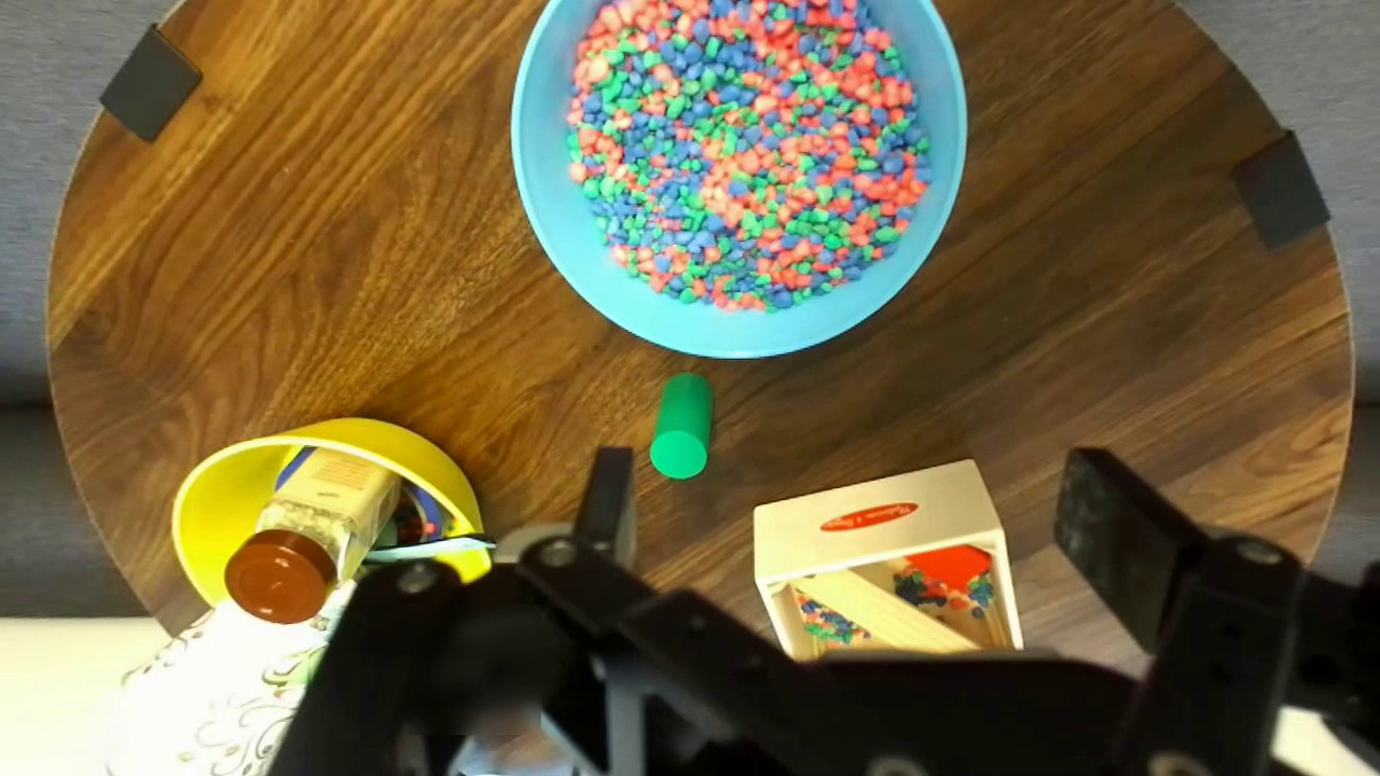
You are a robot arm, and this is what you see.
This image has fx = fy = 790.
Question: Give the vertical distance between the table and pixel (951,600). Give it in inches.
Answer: It's 1.3 inches up.

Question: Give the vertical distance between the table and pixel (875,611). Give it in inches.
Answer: Its height is 1.9 inches.

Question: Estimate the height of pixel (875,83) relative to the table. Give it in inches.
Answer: Its height is 1.4 inches.

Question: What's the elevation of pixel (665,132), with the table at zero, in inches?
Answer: Its height is 1.2 inches.

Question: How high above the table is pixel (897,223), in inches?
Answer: It's 2.0 inches up.

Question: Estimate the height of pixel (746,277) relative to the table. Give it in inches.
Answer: It's 1.5 inches up.

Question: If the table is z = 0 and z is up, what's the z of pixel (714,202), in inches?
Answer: Its height is 1.3 inches.

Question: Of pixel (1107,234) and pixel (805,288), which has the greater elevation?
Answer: It's pixel (805,288).

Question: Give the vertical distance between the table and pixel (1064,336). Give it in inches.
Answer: It's 0.0 inches up.

